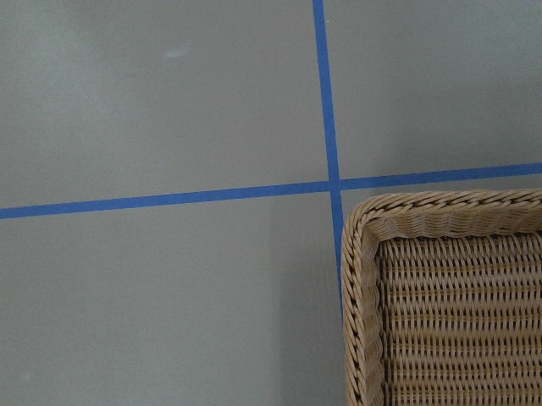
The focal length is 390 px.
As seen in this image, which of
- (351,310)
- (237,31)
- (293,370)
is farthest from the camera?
(237,31)

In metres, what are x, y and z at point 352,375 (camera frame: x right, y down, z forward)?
(0.063, 0.131, 0.301)

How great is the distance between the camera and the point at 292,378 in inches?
14.42

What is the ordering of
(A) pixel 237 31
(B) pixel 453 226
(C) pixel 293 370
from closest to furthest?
(B) pixel 453 226, (C) pixel 293 370, (A) pixel 237 31

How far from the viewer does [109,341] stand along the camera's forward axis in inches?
14.97

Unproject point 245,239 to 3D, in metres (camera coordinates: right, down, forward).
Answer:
(-0.025, 0.034, 0.379)

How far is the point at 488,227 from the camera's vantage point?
336 millimetres

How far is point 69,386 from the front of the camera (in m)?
0.379

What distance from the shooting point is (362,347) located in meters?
0.301

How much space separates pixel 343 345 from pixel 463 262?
132 mm

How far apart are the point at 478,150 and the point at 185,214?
0.287 metres

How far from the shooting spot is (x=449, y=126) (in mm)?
375

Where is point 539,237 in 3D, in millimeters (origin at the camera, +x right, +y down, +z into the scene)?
(237, 29, 346)

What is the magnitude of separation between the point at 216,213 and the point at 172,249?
55mm

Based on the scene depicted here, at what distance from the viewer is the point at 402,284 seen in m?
0.353

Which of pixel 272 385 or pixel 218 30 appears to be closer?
pixel 272 385

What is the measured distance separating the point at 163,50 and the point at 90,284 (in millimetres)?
245

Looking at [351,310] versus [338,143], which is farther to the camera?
[338,143]

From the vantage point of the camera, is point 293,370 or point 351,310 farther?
point 293,370

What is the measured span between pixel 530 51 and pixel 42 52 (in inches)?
19.19

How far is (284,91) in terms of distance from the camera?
38.7cm

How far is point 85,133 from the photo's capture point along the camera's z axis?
1.302 feet

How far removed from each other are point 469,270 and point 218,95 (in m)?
0.286
